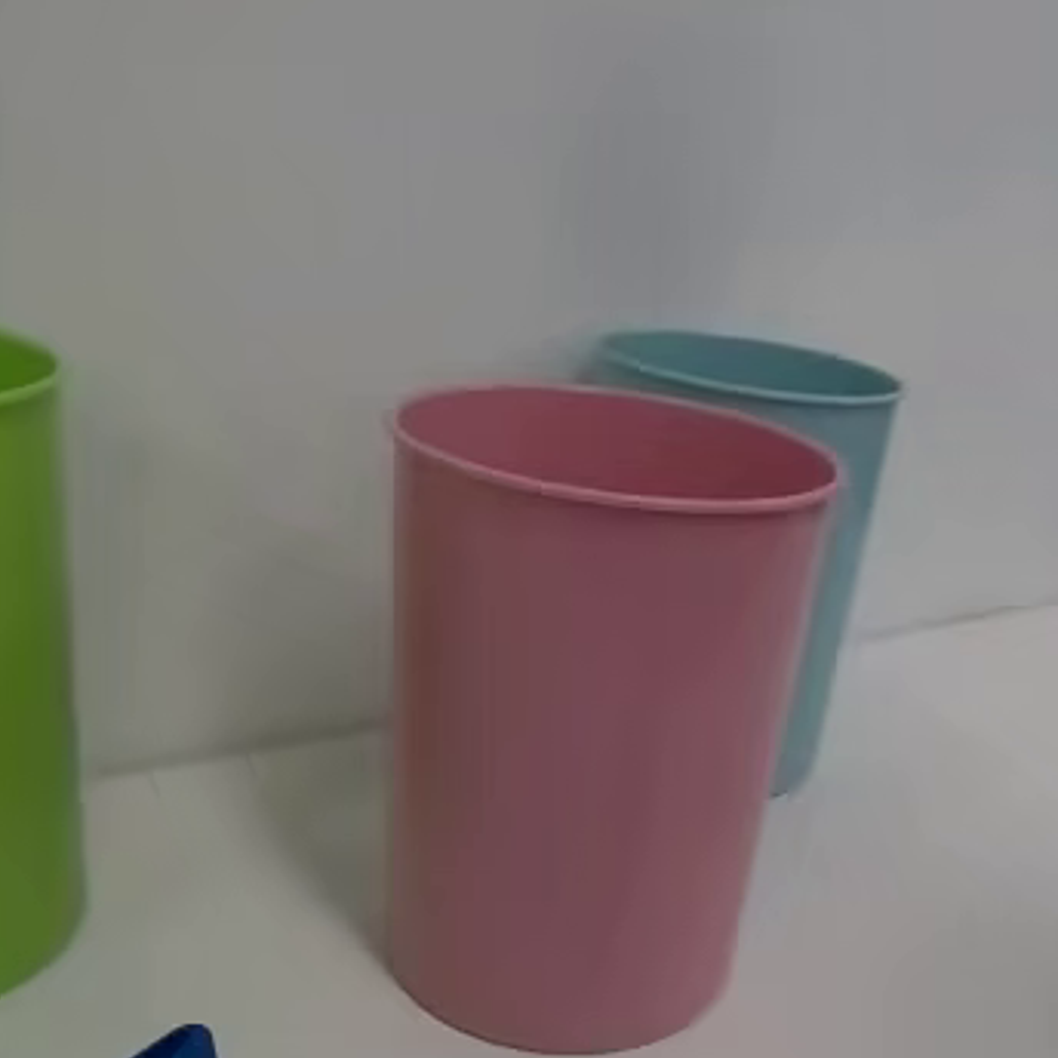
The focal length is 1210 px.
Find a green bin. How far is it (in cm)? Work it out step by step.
Pixel: (13, 755)
Opposite edges: (16, 339), (16, 982)
Size in pixels = 982 - 339 = 643 px
Actual size ~ 25.2 cm
Depth = focal length * actual size / size in pixels = 1210 * 25.2 / 643 = 47.4 cm
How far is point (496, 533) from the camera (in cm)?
37.9
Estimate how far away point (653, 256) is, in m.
0.66
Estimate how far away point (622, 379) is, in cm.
59.7
